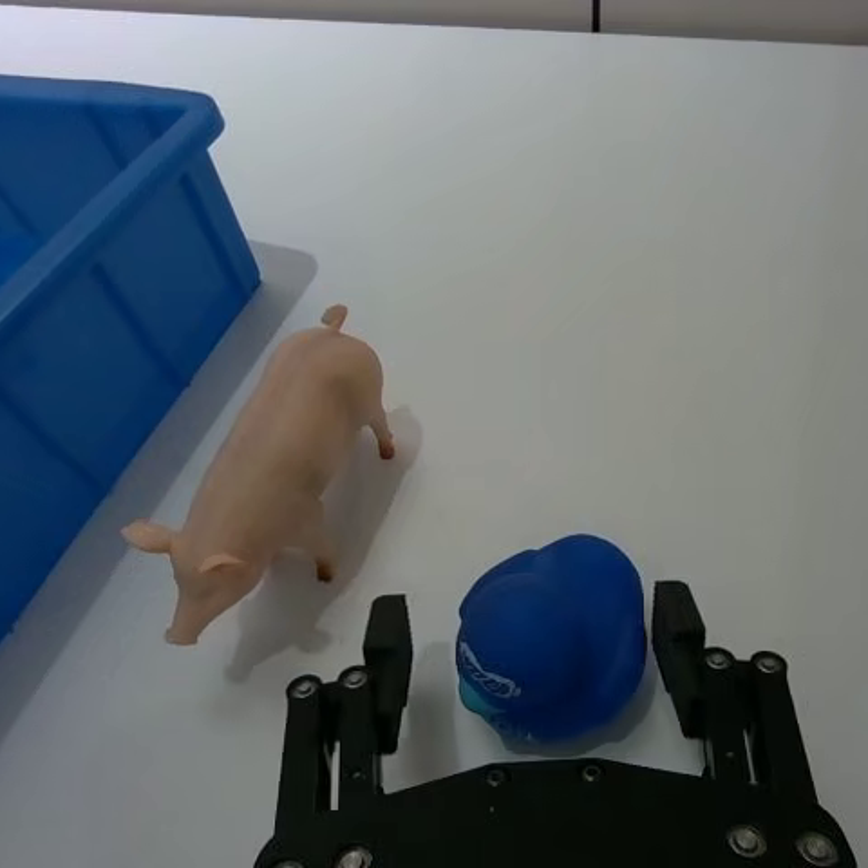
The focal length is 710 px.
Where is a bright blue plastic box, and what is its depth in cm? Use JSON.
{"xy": [93, 257], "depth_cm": 19.8}
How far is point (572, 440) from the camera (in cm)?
22.6
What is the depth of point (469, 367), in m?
0.250
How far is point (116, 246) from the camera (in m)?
0.209
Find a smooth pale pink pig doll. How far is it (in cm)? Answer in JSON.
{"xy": [254, 507], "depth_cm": 17.2}
